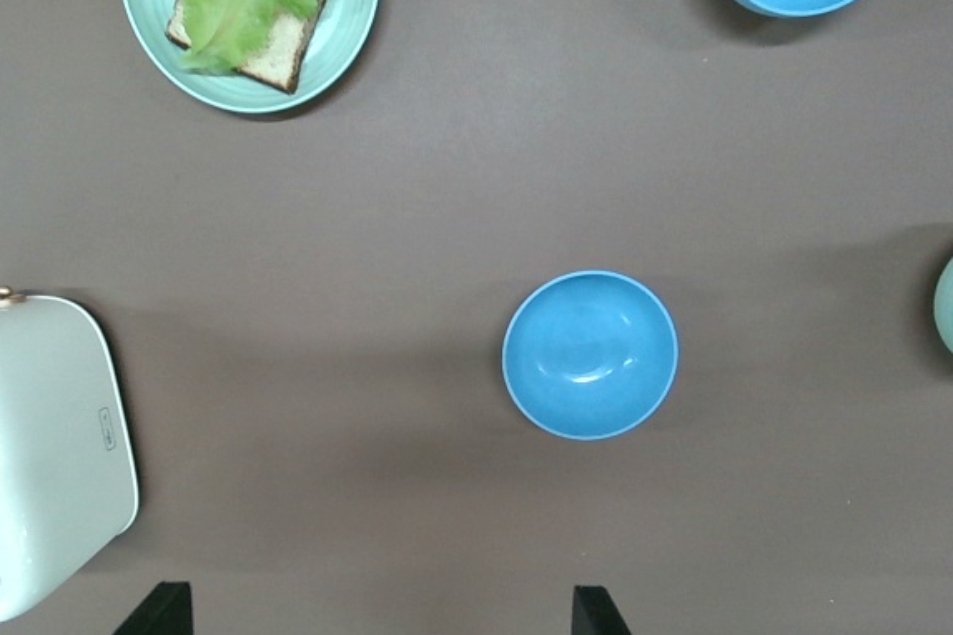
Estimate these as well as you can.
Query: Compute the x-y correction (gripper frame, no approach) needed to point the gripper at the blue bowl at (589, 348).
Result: right by 5.7 in; up by 1.4 in
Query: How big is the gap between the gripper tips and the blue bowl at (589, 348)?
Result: approximately 16.0 in
